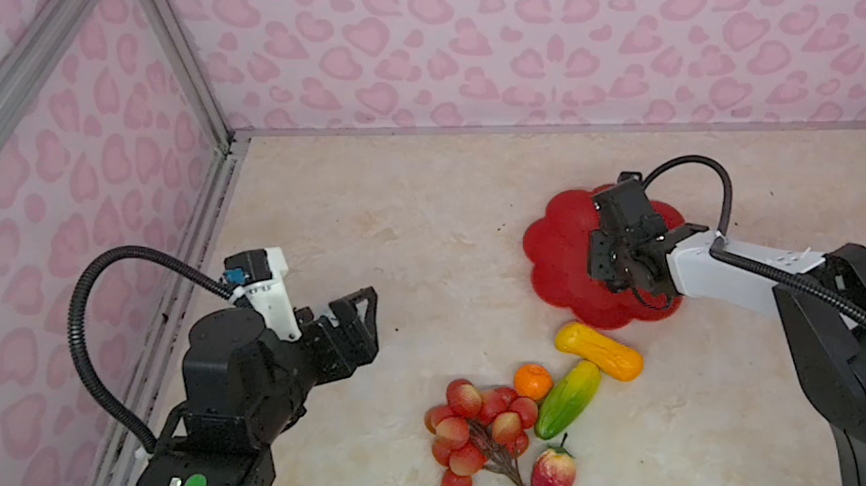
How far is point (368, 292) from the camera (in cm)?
71.9
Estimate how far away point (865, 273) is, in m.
0.582
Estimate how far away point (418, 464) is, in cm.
86.6
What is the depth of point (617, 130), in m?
1.242
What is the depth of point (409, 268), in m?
1.058
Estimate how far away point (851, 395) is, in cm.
54.5
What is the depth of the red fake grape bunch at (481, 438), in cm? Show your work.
Opposite edges: (434, 438), (528, 438)
Physical size ≈ 11.5 cm
Size in the image = 528 - 434 = 94 px
Focal length ≈ 700 px
Distance from the camera = focal length * physical size / size in the image = 700 * 11.5 / 94 = 85.6 cm
